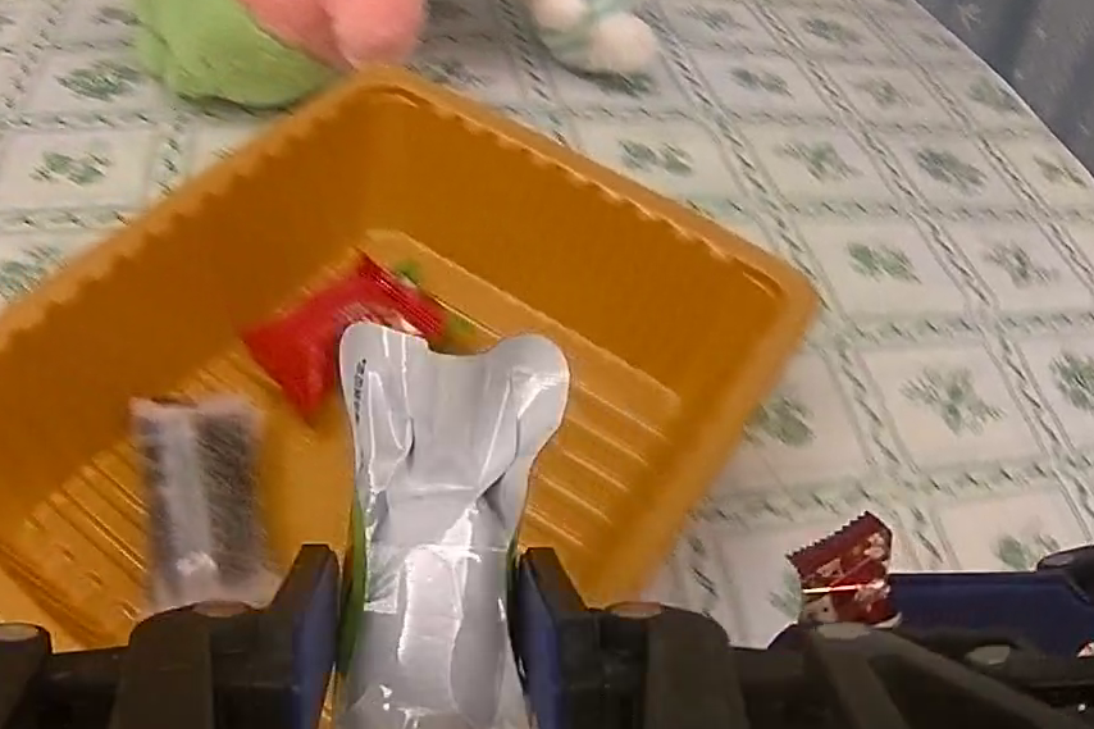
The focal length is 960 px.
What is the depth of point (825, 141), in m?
0.53
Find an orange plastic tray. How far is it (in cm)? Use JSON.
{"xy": [493, 154], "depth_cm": 38.5}
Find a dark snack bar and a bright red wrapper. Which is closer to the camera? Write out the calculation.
Dark snack bar: at (199, 487), depth ~ 30.5 cm
Bright red wrapper: at (308, 345), depth ~ 34.4 cm
Comparison: 30.5 < 34.4
Closer to the camera: dark snack bar
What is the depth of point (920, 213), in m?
0.48
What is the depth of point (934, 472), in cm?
36.1
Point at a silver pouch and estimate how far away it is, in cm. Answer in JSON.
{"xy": [449, 525], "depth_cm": 14.5}
